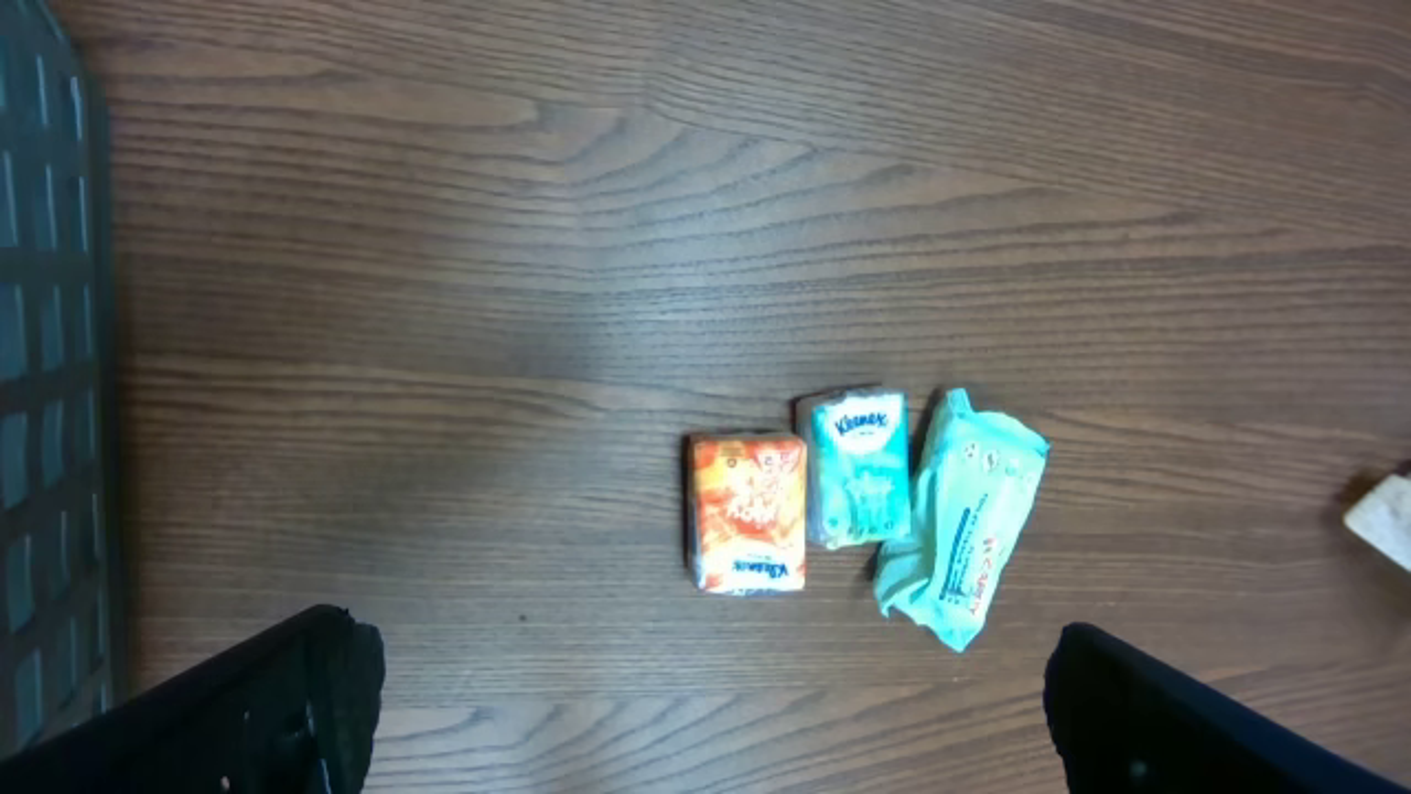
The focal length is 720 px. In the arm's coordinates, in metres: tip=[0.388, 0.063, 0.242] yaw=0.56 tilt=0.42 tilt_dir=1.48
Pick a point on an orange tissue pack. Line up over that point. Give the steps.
Orange tissue pack: pixel (746, 470)
Where the gripper would land: (570, 405)
Gap right in the picture ≈ 0.077 m
Gap up in the picture ≈ -0.028 m
Picture right, in the arm's axes = (cos(yaw), sin(yaw)) = (cos(0.56), sin(0.56)) = (0.847, 0.531)
Picture up, in the arm's axes = (-sin(yaw), cos(yaw)) = (-0.531, 0.847)
Move = gap right · picture right + gap up · picture up = 0.077 · (0.847, 0.531) + (-0.028) · (-0.531, 0.847) = (0.080, 0.017) m
Target = tip + move = (0.388, 0.063) + (0.080, 0.017) = (0.468, 0.080) m
Length of the move = √(0.080² + 0.017²) = 0.082 m
Already lined up (within 0.02 m)? 0.082 ≥ 0.02, so no
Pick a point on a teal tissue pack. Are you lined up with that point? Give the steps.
Teal tissue pack: pixel (849, 422)
Where the gripper would land: (570, 405)
Gap right in the picture ≈ 0.129 m
Gap up in the picture ≈ -0.007 m
Picture right, in the arm's axes = (cos(yaw), sin(yaw)) = (cos(0.56), sin(0.56)) = (0.847, 0.531)
Picture up, in the arm's axes = (-sin(yaw), cos(yaw)) = (-0.531, 0.847)
Move = gap right · picture right + gap up · picture up = 0.129 · (0.847, 0.531) + (-0.007) · (-0.531, 0.847) = (0.113, 0.063) m
Target = tip + move = (0.388, 0.063) + (0.113, 0.063) = (0.501, 0.126) m
Length of the move = √(0.113² + 0.063²) = 0.129 m
Lined up (within 0.02 m)? 0.129 ≥ 0.02, so no
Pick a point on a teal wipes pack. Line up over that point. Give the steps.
Teal wipes pack: pixel (982, 455)
Where the gripper would land: (570, 405)
Gap right in the picture ≈ 0.207 m
Gap up in the picture ≈ -0.028 m
Picture right, in the arm's axes = (cos(yaw), sin(yaw)) = (cos(0.56), sin(0.56)) = (0.847, 0.531)
Picture up, in the arm's axes = (-sin(yaw), cos(yaw)) = (-0.531, 0.847)
Move = gap right · picture right + gap up · picture up = 0.207 · (0.847, 0.531) + (-0.028) · (-0.531, 0.847) = (0.190, 0.086) m
Target = tip + move = (0.388, 0.063) + (0.190, 0.086) = (0.578, 0.149) m
Length of the move = √(0.190² + 0.086²) = 0.209 m
Already lined up (within 0.02 m)? 0.209 ≥ 0.02, so no
